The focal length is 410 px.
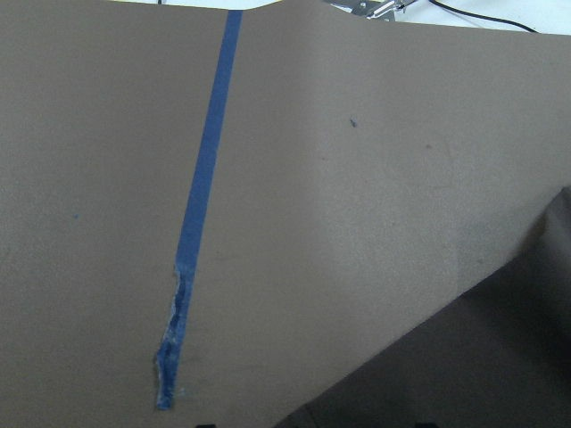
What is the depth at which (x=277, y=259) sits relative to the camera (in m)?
0.192

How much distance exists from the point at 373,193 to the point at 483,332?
8.2 cm

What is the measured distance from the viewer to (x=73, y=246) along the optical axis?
0.623ft

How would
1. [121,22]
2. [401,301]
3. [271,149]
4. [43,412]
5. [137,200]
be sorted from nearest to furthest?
1. [43,412]
2. [401,301]
3. [137,200]
4. [271,149]
5. [121,22]

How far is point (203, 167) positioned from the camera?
218 mm

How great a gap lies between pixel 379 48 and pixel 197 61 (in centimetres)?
12.1

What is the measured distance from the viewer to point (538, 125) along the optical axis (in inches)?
9.72

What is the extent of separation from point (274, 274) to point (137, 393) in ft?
0.237

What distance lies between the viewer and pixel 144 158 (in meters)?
0.219

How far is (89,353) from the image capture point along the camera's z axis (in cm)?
16.5

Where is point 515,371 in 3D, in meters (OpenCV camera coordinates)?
(0.094, 0.064, 0.170)

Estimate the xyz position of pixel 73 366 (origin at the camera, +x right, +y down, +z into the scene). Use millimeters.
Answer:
(-83, 59, 162)

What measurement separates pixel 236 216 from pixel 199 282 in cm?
3.8

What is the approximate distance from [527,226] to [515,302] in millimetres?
45

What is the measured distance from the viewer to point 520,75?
271mm

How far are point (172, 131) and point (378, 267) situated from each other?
5.22 inches

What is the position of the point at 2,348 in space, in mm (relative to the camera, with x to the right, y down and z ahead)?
(-113, 53, 165)

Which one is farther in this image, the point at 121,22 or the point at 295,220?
the point at 121,22

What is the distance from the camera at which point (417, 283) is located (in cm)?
18.8

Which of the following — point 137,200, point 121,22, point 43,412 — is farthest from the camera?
point 121,22

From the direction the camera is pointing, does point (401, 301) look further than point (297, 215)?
No

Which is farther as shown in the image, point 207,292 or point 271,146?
point 271,146

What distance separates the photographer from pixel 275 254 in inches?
7.59
